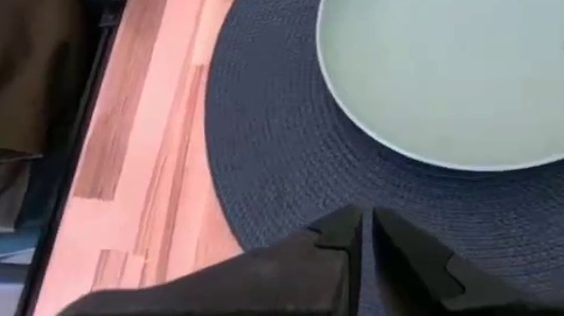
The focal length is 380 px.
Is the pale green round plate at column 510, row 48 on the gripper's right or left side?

Horizontally, the pale green round plate is offset from the gripper to the right.

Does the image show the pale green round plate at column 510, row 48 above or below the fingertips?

The pale green round plate at column 510, row 48 appears above the fingertips in the image.

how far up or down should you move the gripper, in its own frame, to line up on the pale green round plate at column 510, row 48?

The gripper's vertical error to the pale green round plate at column 510, row 48, expressed in its own frame, is 38 millimeters up.

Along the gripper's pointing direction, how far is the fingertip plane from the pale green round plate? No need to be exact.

Projected onto the approach axis, the distance from the fingertips to the pale green round plate comes to 141 millimeters.

